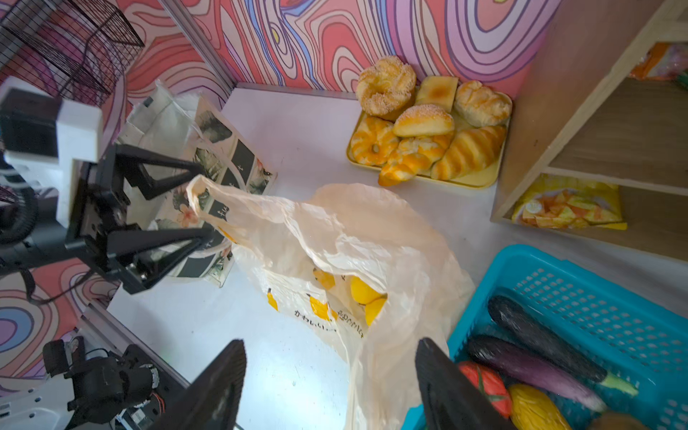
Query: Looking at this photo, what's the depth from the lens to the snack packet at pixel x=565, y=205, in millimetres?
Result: 368 millimetres
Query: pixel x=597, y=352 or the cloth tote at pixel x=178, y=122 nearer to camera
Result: pixel x=597, y=352
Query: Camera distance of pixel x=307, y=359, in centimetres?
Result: 43.9 centimetres
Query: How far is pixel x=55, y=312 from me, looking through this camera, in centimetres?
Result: 58.8 centimetres
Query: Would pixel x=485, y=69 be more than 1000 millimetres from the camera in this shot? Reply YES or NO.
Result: NO
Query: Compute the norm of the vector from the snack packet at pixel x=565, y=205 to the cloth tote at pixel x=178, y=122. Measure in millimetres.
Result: 689 millimetres
